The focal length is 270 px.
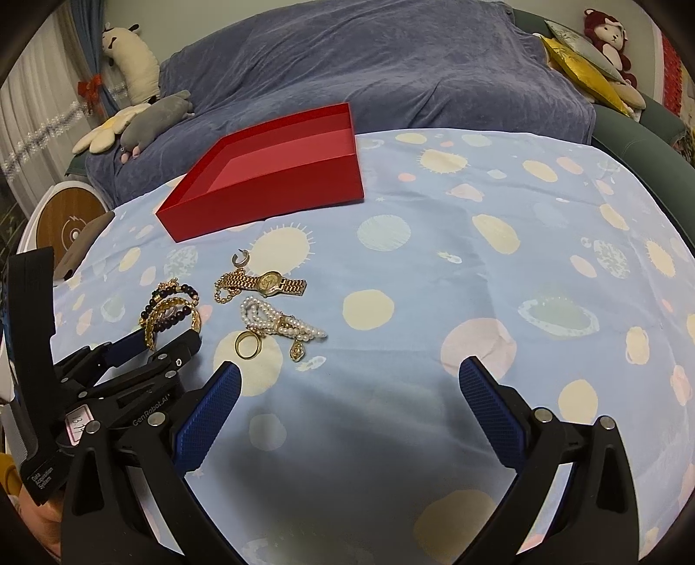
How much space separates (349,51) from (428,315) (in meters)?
1.205

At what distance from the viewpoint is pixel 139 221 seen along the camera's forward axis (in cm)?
36.3

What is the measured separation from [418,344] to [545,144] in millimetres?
417

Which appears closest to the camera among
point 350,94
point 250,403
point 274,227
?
point 250,403

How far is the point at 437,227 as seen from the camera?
22.0 cm

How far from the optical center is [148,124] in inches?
31.92

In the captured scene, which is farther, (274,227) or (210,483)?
(274,227)

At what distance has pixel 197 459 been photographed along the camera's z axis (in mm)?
62

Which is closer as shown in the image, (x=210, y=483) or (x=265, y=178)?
(x=210, y=483)

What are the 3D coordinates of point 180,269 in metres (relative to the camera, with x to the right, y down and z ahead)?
(-0.177, -0.013, 0.245)

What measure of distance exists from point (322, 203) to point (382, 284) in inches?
4.52

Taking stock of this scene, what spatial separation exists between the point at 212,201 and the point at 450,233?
234 mm

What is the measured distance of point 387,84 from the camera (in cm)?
67.4

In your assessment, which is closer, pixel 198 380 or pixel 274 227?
pixel 198 380

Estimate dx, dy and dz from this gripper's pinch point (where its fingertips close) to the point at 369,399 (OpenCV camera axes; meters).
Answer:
(0.011, 0.030, 0.012)

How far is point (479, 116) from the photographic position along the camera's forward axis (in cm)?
65.1

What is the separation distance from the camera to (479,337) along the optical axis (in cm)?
15.1

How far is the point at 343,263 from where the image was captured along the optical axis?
0.212 m

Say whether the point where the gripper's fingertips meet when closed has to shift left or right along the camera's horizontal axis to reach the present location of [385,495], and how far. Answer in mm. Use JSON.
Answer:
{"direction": "right", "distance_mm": 18}

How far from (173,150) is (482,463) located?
117.4cm

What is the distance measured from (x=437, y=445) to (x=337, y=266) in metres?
0.147

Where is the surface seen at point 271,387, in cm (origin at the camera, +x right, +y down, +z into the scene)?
(-4.8, 6.5, 15.4)

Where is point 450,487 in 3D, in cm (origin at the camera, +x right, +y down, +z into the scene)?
(5.3, 10.5, 10.0)

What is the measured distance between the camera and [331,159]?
0.723 ft

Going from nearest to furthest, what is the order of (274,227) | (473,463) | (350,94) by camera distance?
(473,463)
(274,227)
(350,94)

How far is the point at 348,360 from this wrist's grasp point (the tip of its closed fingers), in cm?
3.1

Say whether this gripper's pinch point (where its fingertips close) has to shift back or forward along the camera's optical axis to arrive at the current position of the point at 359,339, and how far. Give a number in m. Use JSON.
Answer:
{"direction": "forward", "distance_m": 0.038}
